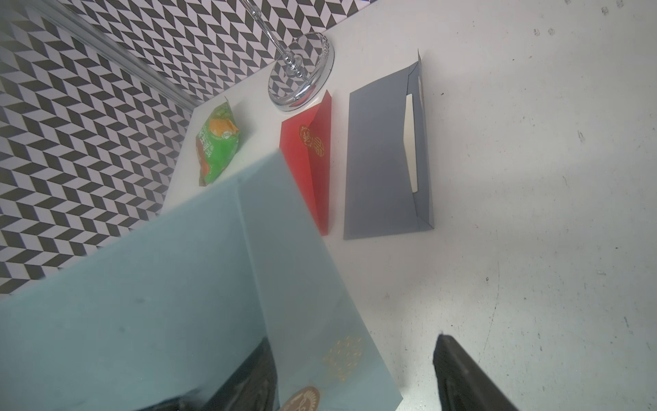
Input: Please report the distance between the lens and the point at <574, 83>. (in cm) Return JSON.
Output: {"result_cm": 21.1}
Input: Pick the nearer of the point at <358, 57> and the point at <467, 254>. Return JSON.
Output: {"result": "point at <467, 254>"}
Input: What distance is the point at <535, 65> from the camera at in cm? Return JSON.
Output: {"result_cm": 23.4}
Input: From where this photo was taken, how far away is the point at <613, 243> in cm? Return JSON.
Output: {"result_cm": 16.7}
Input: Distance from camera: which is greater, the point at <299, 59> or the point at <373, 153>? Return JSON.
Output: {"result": "point at <299, 59>"}
